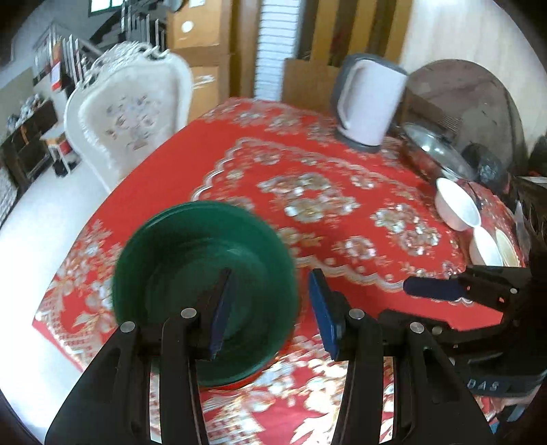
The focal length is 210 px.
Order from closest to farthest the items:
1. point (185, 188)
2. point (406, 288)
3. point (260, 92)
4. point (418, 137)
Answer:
point (406, 288)
point (185, 188)
point (418, 137)
point (260, 92)

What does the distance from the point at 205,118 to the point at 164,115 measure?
264mm

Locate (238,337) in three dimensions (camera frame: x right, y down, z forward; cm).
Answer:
(-3.2, 11.4, 18.9)

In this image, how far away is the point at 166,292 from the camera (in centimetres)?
20.9

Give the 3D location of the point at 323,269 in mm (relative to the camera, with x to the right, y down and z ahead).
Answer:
(69, 60, 270)

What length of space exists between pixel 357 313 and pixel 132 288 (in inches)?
8.04

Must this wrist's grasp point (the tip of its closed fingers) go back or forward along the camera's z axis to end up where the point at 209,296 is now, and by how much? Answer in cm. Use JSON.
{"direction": "back", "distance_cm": 4.2}

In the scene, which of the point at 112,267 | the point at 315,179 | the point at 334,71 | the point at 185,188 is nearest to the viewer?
the point at 112,267

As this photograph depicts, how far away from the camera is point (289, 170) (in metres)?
0.39

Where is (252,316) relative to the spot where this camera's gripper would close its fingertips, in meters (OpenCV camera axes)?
(-0.019, 0.060, 0.072)

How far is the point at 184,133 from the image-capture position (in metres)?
0.46

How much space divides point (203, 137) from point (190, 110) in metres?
0.81

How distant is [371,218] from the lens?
1.105 ft

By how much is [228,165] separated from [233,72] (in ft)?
2.71

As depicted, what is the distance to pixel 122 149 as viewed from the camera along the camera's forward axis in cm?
58.1

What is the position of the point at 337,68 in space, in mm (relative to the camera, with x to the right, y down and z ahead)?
(317, -744, 772)

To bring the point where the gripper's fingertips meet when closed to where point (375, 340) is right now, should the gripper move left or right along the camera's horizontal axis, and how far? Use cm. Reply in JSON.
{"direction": "right", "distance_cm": 3.7}

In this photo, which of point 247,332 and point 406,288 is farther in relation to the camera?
point 247,332

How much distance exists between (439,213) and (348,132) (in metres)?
0.30

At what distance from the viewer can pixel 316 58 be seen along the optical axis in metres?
0.77

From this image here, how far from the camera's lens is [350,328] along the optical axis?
0.234 feet

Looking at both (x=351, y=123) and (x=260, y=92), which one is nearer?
(x=351, y=123)

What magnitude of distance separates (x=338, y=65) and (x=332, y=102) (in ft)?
2.16

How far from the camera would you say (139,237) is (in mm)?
185

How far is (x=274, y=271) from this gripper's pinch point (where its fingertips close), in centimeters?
7.5

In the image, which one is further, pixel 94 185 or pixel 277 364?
pixel 94 185

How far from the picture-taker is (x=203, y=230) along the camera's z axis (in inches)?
9.09
